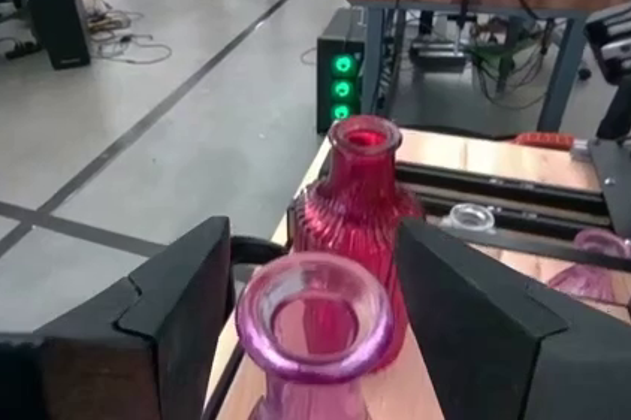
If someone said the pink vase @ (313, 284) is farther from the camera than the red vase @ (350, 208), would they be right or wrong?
Wrong.
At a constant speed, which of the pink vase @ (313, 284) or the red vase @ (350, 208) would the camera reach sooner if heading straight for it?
The pink vase.
